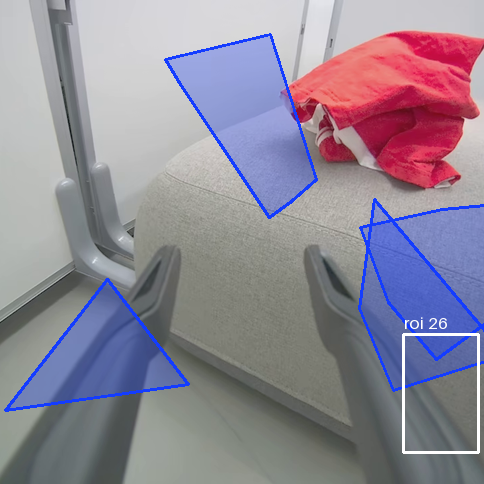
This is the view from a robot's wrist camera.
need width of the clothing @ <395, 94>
203 mm

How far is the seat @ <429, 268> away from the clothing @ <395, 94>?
164 mm

